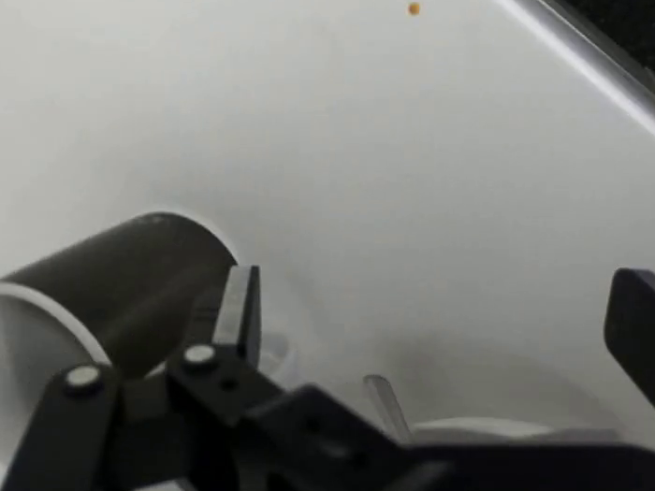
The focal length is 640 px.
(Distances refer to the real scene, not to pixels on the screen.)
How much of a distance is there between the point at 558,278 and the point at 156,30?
0.200 metres

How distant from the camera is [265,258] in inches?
11.80

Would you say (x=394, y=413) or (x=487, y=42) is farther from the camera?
(x=394, y=413)

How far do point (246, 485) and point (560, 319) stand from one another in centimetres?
19.1

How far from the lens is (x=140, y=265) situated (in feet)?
0.855

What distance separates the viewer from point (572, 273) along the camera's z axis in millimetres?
251

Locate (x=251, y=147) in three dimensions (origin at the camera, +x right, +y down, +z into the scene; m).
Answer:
(-0.034, -0.044, 0.282)

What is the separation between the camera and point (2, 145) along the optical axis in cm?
33.6

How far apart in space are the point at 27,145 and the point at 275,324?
0.162 m

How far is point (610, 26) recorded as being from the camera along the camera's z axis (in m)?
1.004

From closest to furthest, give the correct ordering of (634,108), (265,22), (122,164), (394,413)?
(634,108)
(265,22)
(394,413)
(122,164)

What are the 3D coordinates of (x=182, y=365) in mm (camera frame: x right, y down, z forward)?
(-25, 21, 112)

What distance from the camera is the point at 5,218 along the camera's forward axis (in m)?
0.353

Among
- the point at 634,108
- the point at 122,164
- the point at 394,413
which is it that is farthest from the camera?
the point at 122,164

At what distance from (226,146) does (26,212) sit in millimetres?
136

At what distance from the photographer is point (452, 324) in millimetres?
276

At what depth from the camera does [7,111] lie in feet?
1.073

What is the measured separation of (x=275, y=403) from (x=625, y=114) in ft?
0.604

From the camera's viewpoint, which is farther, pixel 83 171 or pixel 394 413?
pixel 83 171

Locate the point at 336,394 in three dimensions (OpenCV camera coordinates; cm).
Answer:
(0.4, 7.1, 31.0)

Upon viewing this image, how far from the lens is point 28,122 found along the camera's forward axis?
1.064 feet

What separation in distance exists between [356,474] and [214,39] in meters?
0.229

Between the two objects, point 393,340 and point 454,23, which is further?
point 393,340
